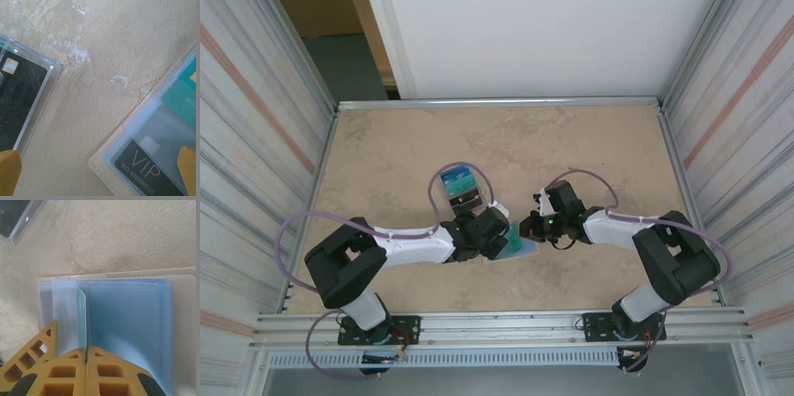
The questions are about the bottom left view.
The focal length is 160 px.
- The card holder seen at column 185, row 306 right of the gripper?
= Yep.
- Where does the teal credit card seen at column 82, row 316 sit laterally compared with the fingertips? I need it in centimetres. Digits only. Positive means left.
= 0.4
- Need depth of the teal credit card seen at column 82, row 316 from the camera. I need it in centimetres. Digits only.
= 12.9
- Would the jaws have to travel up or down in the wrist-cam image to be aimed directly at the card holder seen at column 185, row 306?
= up
